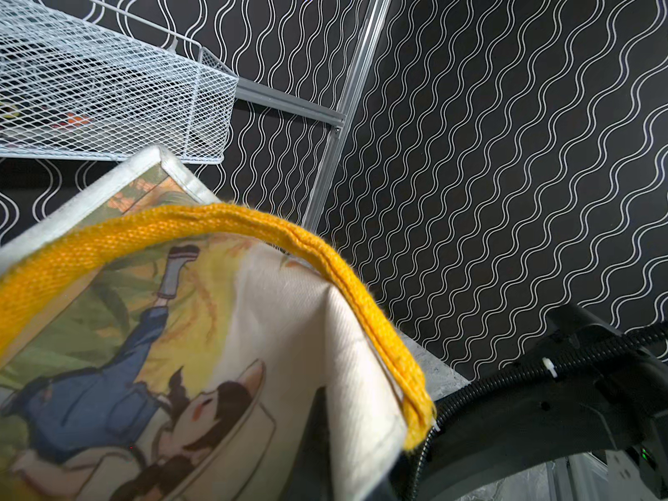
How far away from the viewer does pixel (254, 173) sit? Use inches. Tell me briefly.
Close to 24.8 in.
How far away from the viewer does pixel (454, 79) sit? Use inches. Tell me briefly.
Close to 23.7 in.
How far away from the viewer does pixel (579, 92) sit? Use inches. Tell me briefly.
Close to 19.3 in.
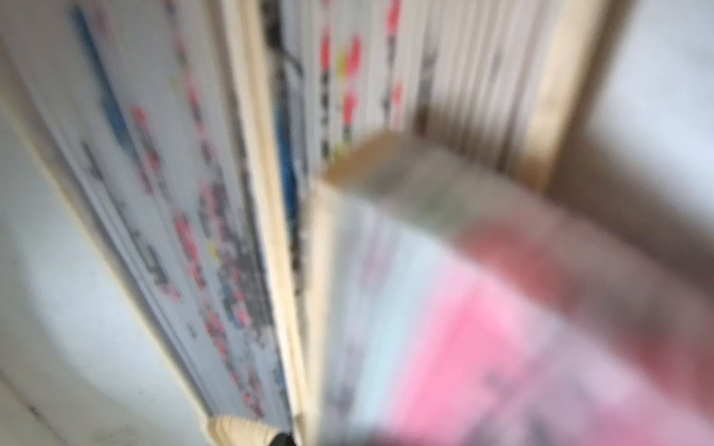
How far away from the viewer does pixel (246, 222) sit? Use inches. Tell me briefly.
Close to 3.3 in.
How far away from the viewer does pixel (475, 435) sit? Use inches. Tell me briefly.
Close to 2.3 in.
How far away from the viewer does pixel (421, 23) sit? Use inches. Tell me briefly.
Close to 1.9 in.
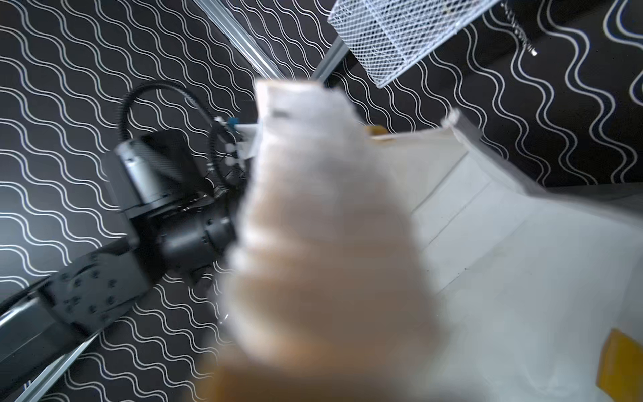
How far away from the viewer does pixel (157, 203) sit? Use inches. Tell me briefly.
Close to 7.7 in.
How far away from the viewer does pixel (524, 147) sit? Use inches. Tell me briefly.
Close to 14.8 in.
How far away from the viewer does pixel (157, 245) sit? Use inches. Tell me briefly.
Close to 8.1 in.
